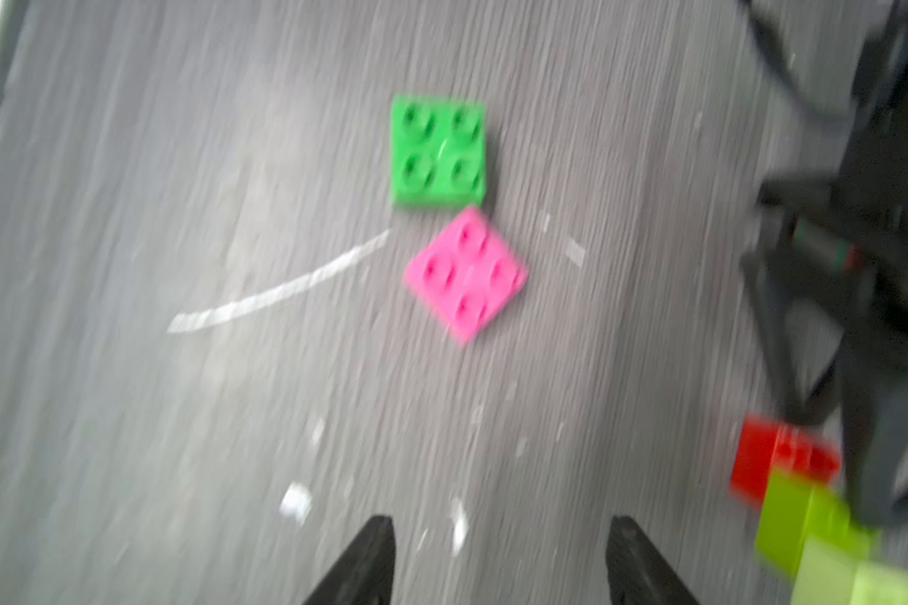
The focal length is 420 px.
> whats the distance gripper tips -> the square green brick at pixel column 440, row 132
Something like 11.7 centimetres.
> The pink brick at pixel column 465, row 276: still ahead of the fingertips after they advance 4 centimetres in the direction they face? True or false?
True
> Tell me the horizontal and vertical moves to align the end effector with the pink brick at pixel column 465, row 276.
1.9 centimetres left and 3.0 centimetres up in the gripper frame.
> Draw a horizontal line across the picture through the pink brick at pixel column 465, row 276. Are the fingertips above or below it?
In the picture, the fingertips are below the pink brick at pixel column 465, row 276.
